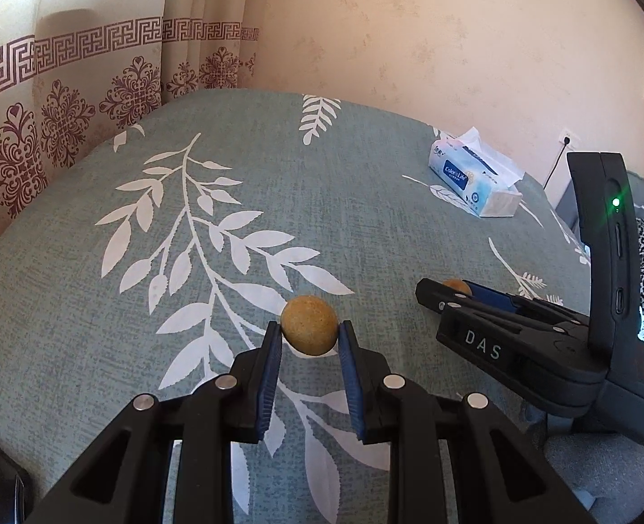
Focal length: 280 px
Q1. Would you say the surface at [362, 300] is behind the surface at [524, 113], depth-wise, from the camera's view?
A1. no

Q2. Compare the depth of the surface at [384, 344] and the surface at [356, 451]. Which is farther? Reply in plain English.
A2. Seen from the camera, of the surface at [384, 344] and the surface at [356, 451] the further one is the surface at [384, 344].

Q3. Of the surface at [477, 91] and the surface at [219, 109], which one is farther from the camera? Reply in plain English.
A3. Of the surface at [219, 109] and the surface at [477, 91], the more distant from the viewpoint is the surface at [477, 91].

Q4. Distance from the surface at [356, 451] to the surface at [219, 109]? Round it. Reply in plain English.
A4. The 3D distance between the surface at [219, 109] and the surface at [356, 451] comes to 18 inches.

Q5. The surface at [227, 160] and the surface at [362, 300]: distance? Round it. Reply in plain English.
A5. The segment joining the surface at [227, 160] and the surface at [362, 300] has a length of 8 inches.

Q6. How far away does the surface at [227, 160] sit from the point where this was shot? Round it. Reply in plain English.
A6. From the lens, the surface at [227, 160] is about 11 inches away.

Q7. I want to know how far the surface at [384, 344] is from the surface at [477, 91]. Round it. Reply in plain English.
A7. distance from the surface at [384, 344] to the surface at [477, 91] is roughly 46 inches

